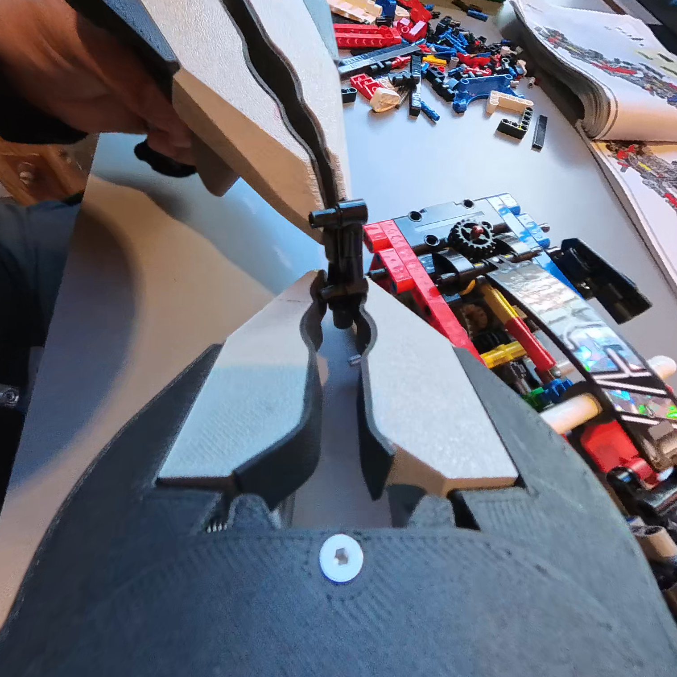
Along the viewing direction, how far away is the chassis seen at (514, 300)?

about 5.4 in

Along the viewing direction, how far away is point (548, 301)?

about 5.3 in

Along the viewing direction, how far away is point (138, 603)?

about 1.9 in

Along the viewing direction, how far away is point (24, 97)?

about 6.5 in

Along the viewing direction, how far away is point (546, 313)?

about 5.2 in

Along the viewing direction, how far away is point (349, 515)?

about 6.2 in

